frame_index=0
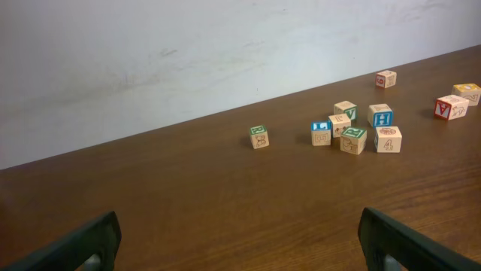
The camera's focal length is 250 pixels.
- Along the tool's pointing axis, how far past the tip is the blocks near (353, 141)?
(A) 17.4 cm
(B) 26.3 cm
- (B)
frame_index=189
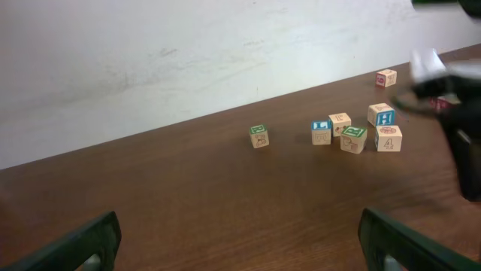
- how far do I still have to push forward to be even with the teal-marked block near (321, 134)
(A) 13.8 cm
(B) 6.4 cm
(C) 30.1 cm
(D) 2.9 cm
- (C)
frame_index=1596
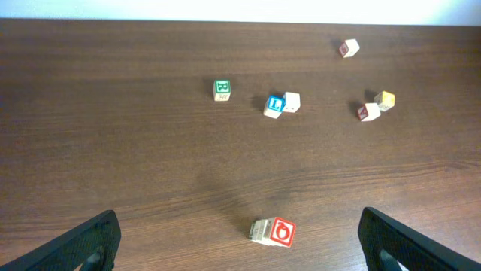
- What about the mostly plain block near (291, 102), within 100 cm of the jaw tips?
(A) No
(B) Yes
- (B)
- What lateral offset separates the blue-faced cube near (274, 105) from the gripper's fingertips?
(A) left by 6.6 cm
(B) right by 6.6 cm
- (B)
